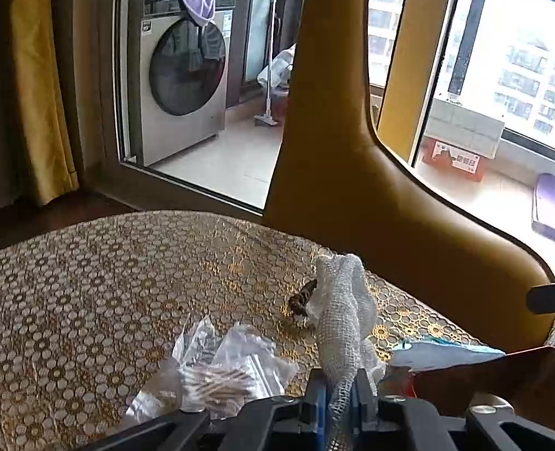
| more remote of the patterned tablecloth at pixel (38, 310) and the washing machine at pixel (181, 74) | The washing machine |
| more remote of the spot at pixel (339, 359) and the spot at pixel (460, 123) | The spot at pixel (460, 123) |
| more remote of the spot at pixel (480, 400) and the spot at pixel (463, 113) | The spot at pixel (463, 113) |
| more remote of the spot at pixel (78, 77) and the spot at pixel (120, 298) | The spot at pixel (78, 77) |
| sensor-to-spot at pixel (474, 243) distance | 0.650m |
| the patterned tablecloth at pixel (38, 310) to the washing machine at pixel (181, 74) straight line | 1.514m |
